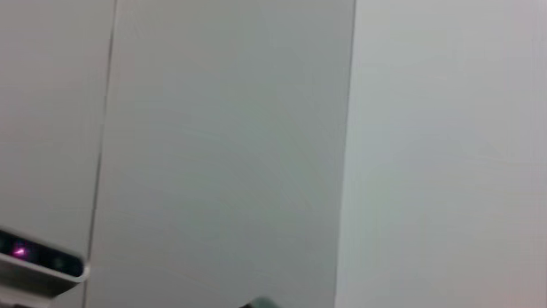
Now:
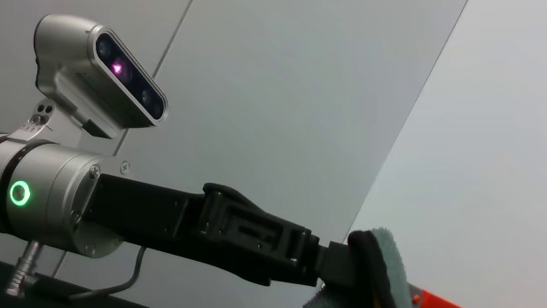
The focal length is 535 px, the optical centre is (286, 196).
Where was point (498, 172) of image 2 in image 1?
[437, 169]
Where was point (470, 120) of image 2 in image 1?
[396, 133]
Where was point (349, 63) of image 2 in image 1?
[270, 129]
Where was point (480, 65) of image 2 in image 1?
[384, 81]
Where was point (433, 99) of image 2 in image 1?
[360, 127]
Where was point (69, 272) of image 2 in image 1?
out of view
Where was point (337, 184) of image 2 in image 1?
[308, 238]
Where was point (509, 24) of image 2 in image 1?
[393, 36]
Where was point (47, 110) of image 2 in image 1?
out of view
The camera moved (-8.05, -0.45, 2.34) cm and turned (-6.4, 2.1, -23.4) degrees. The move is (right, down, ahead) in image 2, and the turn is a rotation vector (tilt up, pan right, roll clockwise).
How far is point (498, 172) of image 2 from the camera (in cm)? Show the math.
Match in image 1: (437, 169)
Lens distortion: small
Corrected for the turn = (437, 169) rotated by (6.4, -2.1, 23.4) degrees = (428, 169)
Parallax in x = 428 - 498 = -70 px
Pixels from centre = 428 - 286 = 142 px
Depth = (focal length * move right - pixels from centre * move ahead) / parallax = (535 * (-8.05) - 142 * 2.34) / (-70) = (-4306.75 - 332.28) / (-70) = -4639.03 / (-70) = 66.3 cm
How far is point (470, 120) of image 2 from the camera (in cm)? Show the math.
Match in image 1: (396, 133)
Lens distortion: small
Corrected for the turn = (396, 133) rotated by (6.4, -2.1, 23.4) degrees = (406, 119)
Parallax in x = 406 - 470 = -64 px
Pixels from centre = 406 - 286 = 120 px
Depth = (focal length * move right - pixels from centre * move ahead) / parallax = (535 * (-8.05) - 120 * 2.34) / (-64) = (-4306.75 - 280.8) / (-64) = -4587.55 / (-64) = 71.7 cm
